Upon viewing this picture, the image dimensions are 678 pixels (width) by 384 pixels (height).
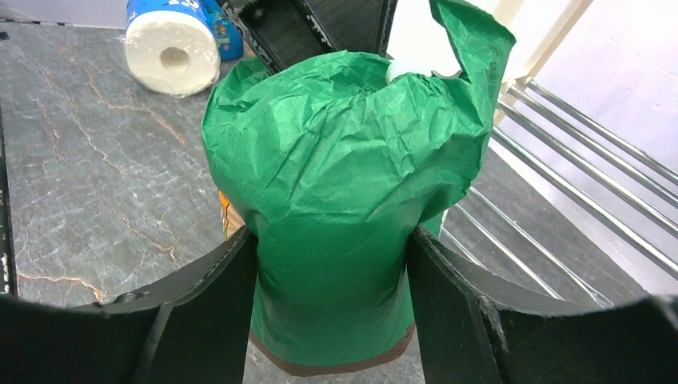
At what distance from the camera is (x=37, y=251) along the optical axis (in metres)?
0.289

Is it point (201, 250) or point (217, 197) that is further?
point (217, 197)

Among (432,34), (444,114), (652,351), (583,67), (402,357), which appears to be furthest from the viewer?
(432,34)

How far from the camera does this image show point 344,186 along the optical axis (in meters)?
0.091

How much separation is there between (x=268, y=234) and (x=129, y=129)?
401mm

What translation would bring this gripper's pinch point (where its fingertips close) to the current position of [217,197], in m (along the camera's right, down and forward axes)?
(-0.133, -0.013, 0.237)

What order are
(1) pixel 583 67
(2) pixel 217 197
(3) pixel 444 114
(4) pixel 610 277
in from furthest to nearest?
1. (1) pixel 583 67
2. (4) pixel 610 277
3. (2) pixel 217 197
4. (3) pixel 444 114

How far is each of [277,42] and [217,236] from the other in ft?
0.851

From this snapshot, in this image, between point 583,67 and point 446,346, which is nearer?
point 446,346

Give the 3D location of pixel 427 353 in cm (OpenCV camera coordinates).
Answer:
(3.0, 5.3, 11.4)

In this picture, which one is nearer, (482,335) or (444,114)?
(482,335)

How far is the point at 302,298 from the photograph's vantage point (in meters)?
0.114

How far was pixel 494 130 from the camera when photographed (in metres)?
0.281

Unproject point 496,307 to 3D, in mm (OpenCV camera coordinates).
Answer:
(30, 22, 65)

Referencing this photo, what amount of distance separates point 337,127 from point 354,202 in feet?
0.066

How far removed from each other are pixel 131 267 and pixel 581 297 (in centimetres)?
54.2

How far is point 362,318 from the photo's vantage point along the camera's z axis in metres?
0.123

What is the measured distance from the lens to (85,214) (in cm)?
32.4

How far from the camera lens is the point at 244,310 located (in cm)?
11.5

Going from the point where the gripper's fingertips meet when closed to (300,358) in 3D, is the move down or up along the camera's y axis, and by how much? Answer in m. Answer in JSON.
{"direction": "down", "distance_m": 0.047}

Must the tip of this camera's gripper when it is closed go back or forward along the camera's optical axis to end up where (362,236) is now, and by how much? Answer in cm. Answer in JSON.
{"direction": "back", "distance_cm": 5.2}

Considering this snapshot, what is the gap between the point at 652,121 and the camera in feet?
1.647

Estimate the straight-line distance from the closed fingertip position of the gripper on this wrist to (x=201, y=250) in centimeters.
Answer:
23.2

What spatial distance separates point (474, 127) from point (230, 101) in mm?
80

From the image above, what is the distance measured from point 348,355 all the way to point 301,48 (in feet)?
0.407

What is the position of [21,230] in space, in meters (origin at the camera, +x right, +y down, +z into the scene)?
(-0.274, 0.032, 0.297)

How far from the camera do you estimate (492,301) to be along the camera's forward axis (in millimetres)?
70
